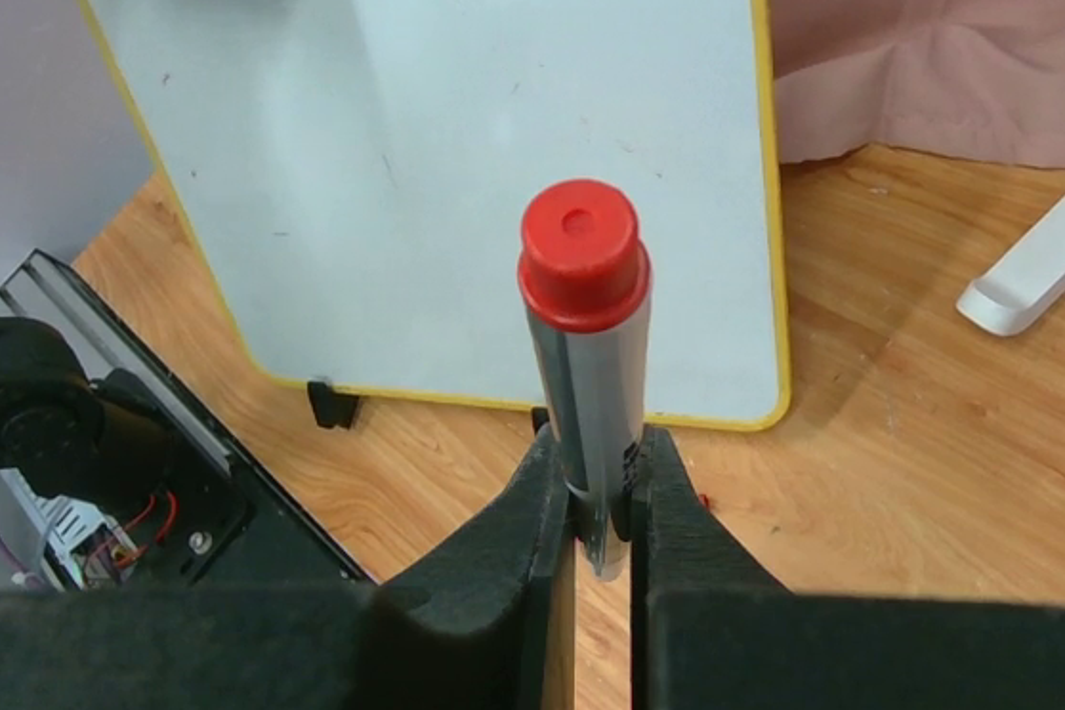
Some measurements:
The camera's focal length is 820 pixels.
The real width of the small red cap at (583, 262) is roughly 0.011 metres.
The direct distance between the small red cap at (583, 262) and the whiteboard at (436, 62) works out to 0.308 metres.
From the camera's viewpoint, the farther of the small red cap at (583, 262) and the whiteboard at (436, 62) is the whiteboard.
